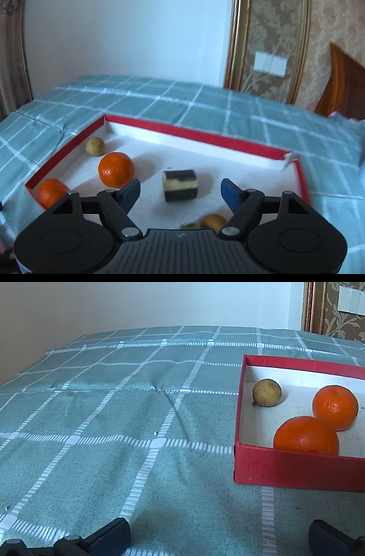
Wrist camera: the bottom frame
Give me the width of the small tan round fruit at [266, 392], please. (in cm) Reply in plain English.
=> About 3.0 centimeters.
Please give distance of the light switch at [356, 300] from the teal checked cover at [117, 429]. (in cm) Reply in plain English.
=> I'd say 89.6 centimeters.
